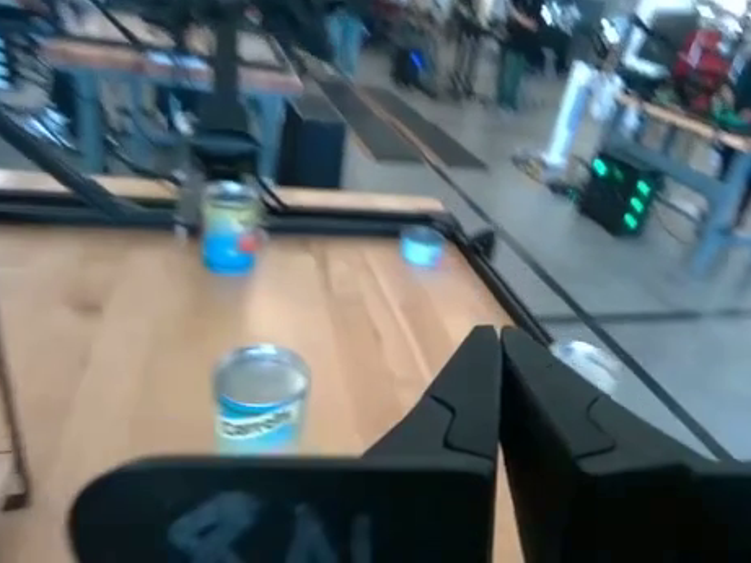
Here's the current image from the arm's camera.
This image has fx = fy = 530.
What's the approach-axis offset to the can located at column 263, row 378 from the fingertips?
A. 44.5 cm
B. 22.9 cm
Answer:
B.
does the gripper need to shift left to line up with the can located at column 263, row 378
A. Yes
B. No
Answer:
A.
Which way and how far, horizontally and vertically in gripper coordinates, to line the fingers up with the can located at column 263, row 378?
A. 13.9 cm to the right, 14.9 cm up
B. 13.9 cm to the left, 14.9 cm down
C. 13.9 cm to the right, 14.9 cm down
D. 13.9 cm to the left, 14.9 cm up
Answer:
B.
